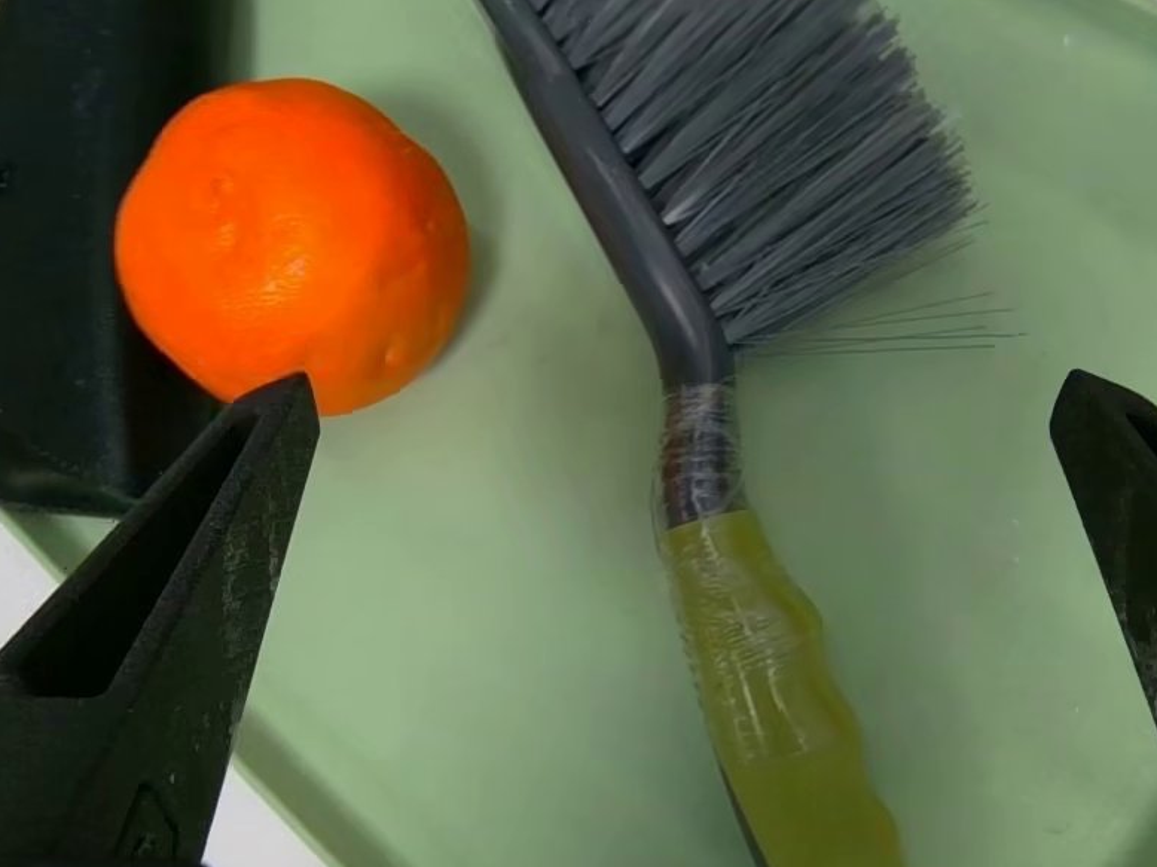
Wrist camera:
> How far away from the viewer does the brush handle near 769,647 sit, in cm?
19.1
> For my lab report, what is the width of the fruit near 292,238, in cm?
7.3
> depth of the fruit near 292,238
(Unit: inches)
7.3
